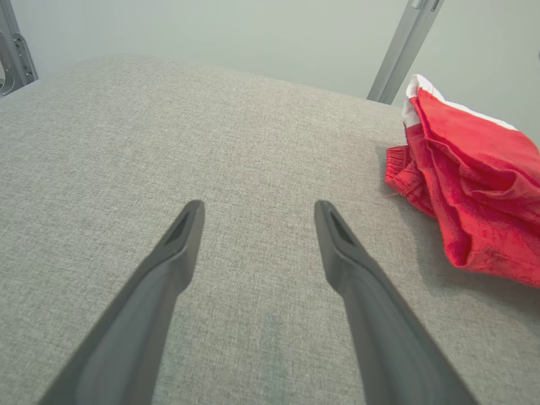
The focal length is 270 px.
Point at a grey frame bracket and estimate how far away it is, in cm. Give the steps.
Pixel: (392, 73)
Edge pixels: (390, 43), (417, 54)
Apparent span = √((417 - 390)² + (54 - 43)²) = 29 px
True span ≈ 6.9 cm
Distance from the camera = focal length · true span / apparent span = 270 · 6.9 / 29 = 64.2 cm
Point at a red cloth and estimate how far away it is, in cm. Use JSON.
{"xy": [469, 173], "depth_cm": 16.9}
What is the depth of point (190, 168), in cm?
22.1
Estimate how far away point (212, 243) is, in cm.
17.6
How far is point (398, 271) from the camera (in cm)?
17.8
